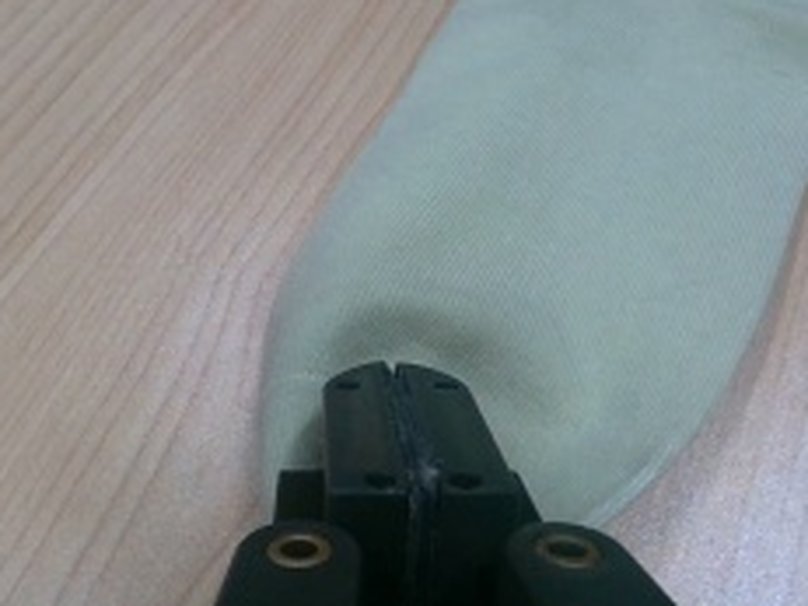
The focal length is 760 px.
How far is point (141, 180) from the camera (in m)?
0.148
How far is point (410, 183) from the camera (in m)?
0.127
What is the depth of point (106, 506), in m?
0.116
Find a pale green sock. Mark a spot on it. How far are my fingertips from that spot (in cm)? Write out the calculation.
Where the fingertips would meet: pixel (383, 457), depth ≈ 11.4 cm
Pale green sock: pixel (543, 257), depth ≈ 12.3 cm
Forward = object depth − fingertip depth = 12.3 − 11.4 = 0.9 cm
Right of the fingertips ≈ 2.7 cm
Down from the fingertips ≈ -3.2 cm
Total distance = √(forward² + right² + down²) = √(0.9² + 2.7² + (-3.2)²) = 4.3 cm
